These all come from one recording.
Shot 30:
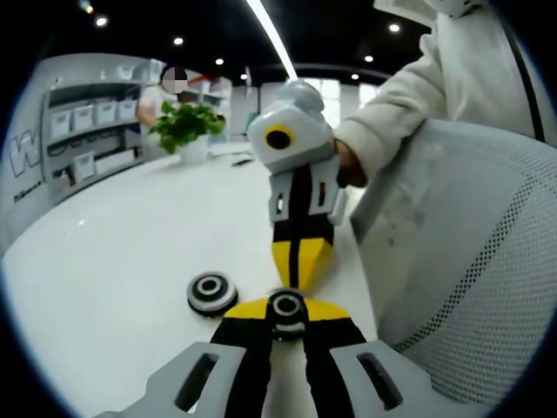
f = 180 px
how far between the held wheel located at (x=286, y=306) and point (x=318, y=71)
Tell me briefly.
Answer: ~207.7 in
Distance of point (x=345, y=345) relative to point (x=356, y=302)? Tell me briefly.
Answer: Best guess: 3.6 in.
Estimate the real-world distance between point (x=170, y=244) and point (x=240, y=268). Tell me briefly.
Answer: Roughly 4.3 in in a straight line.
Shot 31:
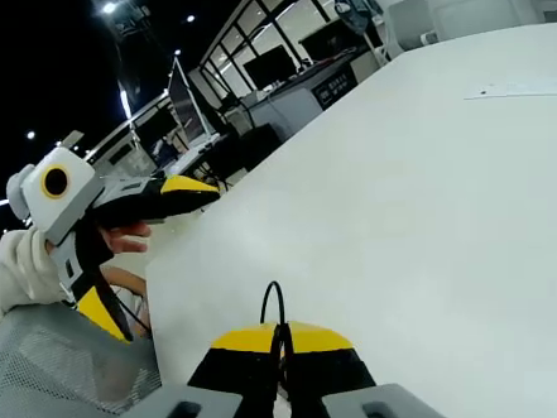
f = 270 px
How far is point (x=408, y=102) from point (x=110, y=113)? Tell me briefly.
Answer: Best guess: 200.0 in.
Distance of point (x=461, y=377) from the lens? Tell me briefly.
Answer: 4.0 in.
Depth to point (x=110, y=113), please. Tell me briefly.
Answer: The depth is 156.6 in.
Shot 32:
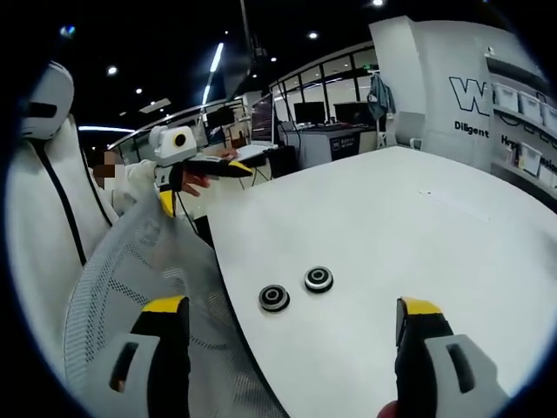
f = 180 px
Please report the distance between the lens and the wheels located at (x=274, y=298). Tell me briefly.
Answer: Estimated at 9.4 in.
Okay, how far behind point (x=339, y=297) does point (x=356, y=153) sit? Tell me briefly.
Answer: The gap is 79.4 in.
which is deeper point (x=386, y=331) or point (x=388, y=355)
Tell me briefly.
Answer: Point (x=386, y=331), I'd say.
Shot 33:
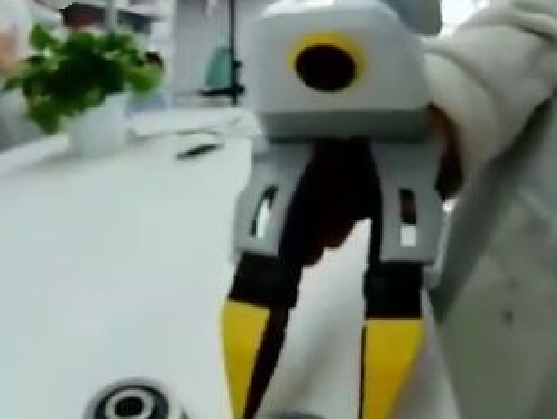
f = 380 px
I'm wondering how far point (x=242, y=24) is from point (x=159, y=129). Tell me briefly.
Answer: I get 168.5 in.
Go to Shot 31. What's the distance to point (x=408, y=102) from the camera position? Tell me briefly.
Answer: About 17.7 in.
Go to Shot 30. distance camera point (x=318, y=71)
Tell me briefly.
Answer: 146.1 in from the camera.
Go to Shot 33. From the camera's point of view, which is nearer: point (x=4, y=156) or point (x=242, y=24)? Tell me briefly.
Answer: The nearer one is point (x=4, y=156).
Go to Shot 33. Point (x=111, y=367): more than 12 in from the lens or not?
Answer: No
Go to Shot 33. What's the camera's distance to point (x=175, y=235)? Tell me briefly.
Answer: It's roughly 13.2 in from the lens.
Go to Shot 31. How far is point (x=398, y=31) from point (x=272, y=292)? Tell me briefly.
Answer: It comes to 96.4 in.
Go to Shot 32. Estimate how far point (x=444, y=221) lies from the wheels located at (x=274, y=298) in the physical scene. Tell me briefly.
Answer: It comes to 16.3 in.
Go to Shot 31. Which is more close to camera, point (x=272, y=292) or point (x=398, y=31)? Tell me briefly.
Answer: Closer: point (x=272, y=292)
